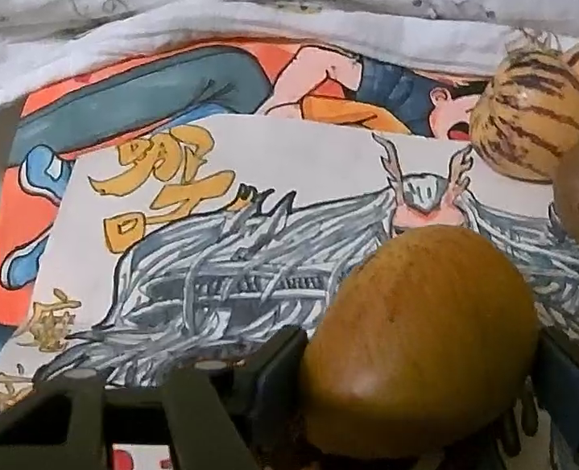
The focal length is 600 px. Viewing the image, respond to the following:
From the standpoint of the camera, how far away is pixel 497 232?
8.48 inches

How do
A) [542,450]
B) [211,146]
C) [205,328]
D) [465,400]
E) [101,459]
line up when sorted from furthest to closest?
1. [211,146]
2. [205,328]
3. [542,450]
4. [465,400]
5. [101,459]

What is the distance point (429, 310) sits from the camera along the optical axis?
13.1cm

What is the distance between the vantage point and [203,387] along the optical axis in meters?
0.103

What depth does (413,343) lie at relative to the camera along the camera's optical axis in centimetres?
12.7

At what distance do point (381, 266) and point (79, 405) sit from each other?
0.263 feet

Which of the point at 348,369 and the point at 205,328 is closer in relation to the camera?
the point at 348,369

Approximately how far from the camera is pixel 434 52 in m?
0.277

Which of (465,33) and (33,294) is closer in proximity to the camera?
(33,294)

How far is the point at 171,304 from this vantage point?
0.190 meters

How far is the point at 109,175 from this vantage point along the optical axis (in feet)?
0.746

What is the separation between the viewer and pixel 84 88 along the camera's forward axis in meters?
0.262

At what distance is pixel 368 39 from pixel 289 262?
13.1cm

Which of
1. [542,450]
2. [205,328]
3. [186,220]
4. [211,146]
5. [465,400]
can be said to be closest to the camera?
[465,400]

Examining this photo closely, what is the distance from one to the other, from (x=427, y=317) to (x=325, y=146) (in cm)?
12.9

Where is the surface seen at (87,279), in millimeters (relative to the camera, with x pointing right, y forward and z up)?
(-69, 195, -16)

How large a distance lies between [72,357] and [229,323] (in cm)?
5.1

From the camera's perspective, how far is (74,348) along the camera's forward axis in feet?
0.565

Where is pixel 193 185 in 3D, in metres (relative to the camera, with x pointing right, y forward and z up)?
(-0.037, 0.225, 0.018)

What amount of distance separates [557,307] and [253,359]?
11.7 centimetres

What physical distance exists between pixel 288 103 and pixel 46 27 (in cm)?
14.1

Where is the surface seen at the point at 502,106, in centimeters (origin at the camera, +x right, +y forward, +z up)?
(8.1, 21.4, 4.9)

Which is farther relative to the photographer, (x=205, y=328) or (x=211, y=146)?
(x=211, y=146)
